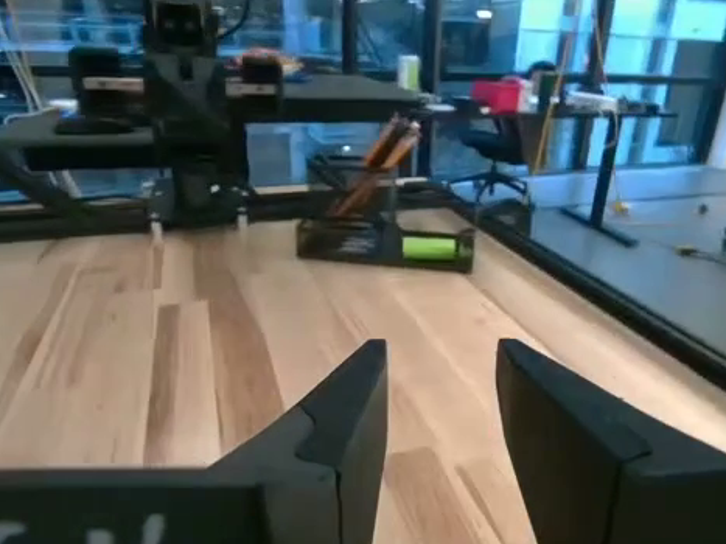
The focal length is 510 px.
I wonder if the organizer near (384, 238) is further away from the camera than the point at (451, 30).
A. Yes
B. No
B
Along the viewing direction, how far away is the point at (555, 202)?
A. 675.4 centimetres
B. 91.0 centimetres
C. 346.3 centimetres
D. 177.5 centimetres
C
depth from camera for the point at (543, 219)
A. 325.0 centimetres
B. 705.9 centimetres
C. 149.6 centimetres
A
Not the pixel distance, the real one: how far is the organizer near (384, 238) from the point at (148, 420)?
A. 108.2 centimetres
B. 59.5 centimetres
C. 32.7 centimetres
C
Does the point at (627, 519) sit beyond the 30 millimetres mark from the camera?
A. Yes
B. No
A
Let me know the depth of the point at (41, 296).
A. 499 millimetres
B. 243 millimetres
A
